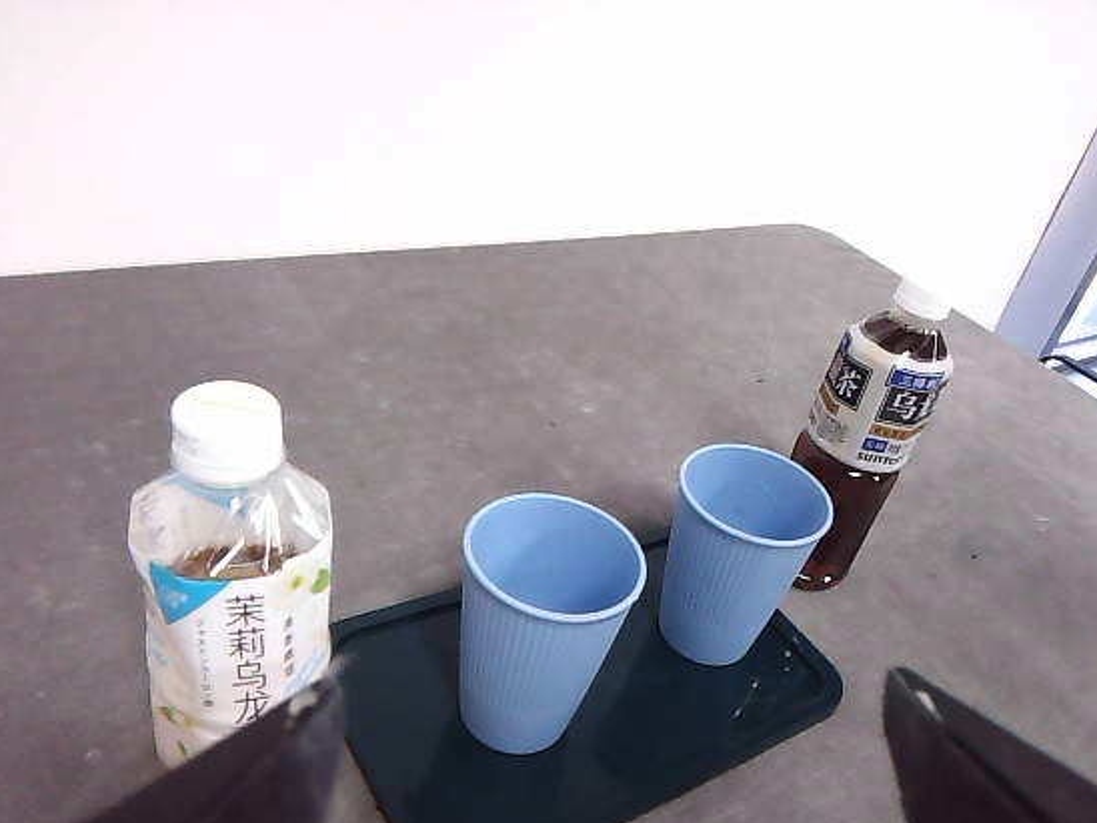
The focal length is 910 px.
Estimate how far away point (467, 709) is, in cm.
43.9
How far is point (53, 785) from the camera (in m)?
0.385
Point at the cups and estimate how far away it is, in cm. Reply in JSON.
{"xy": [545, 619], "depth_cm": 37.2}
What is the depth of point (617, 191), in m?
0.982
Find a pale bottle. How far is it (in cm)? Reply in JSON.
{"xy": [231, 581], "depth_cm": 26.8}
